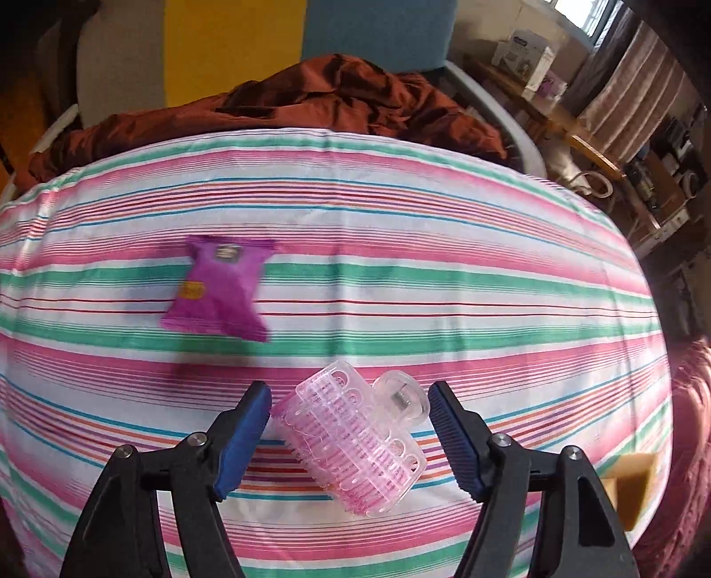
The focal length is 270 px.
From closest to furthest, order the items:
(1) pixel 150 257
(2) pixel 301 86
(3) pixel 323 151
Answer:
(1) pixel 150 257
(3) pixel 323 151
(2) pixel 301 86

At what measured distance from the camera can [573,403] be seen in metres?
0.158

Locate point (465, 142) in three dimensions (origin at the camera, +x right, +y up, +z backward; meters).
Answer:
(0.182, 0.262, -0.339)

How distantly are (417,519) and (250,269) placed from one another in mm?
165

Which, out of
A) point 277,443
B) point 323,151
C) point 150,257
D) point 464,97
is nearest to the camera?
point 277,443

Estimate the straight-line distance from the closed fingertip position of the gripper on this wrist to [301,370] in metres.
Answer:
0.031

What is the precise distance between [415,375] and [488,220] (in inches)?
6.27

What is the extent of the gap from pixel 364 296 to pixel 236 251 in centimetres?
7.9

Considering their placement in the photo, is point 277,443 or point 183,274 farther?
point 183,274

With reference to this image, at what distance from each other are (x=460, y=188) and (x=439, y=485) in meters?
0.240

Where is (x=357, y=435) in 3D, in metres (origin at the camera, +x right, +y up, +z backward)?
(0.003, -0.051, -0.103)

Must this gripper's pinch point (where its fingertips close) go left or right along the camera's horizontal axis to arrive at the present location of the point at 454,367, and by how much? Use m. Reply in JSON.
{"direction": "right", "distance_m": 0.064}

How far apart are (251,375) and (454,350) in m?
0.121

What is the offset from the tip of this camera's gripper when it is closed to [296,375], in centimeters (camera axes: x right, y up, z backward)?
(-3.0, 0.2, -1.2)

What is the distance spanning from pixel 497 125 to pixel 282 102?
0.380 m

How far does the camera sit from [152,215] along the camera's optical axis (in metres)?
0.162

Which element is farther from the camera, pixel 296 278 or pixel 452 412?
pixel 296 278

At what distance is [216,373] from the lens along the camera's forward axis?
134 millimetres

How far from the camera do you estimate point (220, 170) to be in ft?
0.611

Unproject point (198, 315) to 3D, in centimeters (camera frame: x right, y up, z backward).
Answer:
(-7.5, -0.2, -12.2)

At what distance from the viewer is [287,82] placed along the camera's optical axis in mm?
272

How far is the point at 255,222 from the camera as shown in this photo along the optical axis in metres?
0.173

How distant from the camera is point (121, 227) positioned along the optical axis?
0.503 ft

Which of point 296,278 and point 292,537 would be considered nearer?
point 292,537

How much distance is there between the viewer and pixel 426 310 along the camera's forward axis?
0.554 feet

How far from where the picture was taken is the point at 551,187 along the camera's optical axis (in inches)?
11.03

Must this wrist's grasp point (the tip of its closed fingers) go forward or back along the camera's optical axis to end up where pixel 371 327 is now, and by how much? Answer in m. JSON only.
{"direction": "forward", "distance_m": 0.030}
